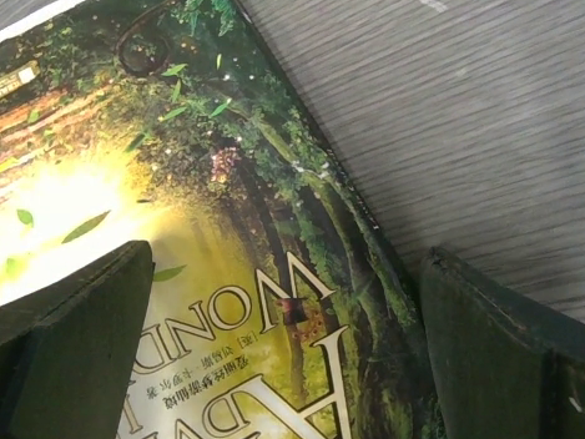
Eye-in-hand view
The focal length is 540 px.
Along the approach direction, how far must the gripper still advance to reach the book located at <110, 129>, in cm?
3.5 centimeters
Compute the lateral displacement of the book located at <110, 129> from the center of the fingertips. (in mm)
51 millimeters left
